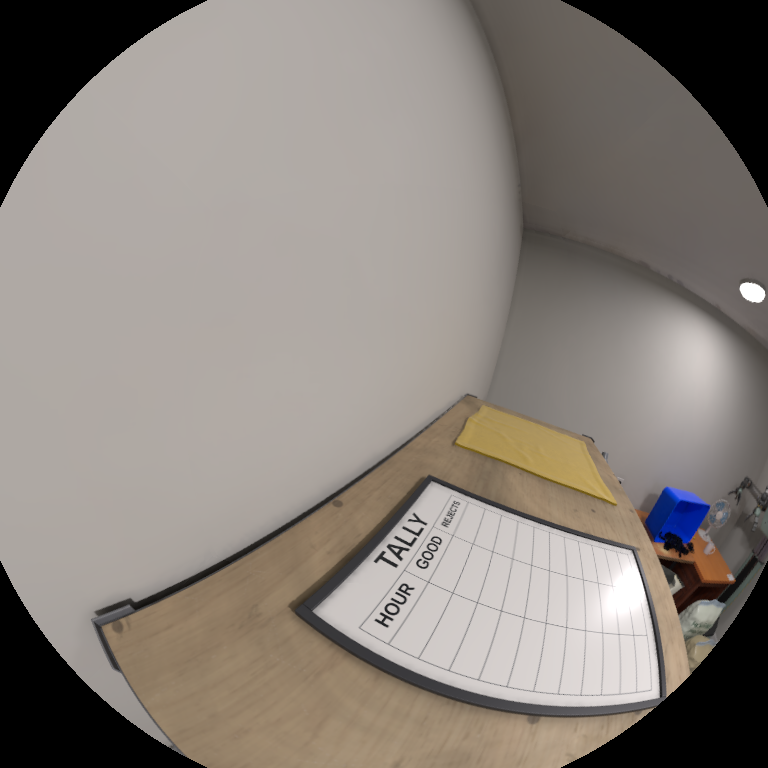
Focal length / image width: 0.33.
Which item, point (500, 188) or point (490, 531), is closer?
point (490, 531)

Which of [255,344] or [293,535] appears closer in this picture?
[255,344]

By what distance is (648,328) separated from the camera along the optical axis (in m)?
1.118

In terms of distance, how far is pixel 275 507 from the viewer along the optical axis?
185mm

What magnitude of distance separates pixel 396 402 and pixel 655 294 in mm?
2248

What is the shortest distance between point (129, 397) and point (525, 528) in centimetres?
34.6

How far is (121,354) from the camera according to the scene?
6.7 centimetres

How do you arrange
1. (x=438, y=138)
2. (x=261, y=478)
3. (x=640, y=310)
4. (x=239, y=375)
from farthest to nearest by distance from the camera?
(x=640, y=310) > (x=438, y=138) > (x=261, y=478) > (x=239, y=375)

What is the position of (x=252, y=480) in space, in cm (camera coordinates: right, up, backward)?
(-9.4, -6.9, -15.6)

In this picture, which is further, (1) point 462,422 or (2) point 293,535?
(1) point 462,422

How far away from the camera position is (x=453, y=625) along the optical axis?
115mm

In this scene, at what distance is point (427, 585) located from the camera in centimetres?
15.0

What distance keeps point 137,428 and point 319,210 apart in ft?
0.531

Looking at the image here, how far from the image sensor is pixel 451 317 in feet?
1.431

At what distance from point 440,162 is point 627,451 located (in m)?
2.263

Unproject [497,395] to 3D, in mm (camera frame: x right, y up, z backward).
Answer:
(871, -88, -1822)

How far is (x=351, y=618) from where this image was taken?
0.375ft

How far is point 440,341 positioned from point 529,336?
1.587m

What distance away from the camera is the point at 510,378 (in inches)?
69.12

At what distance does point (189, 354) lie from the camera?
9.8cm

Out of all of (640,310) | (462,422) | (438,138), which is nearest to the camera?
(438,138)

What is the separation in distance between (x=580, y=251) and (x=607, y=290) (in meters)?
0.352

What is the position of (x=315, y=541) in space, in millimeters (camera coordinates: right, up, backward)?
(-57, -131, -179)
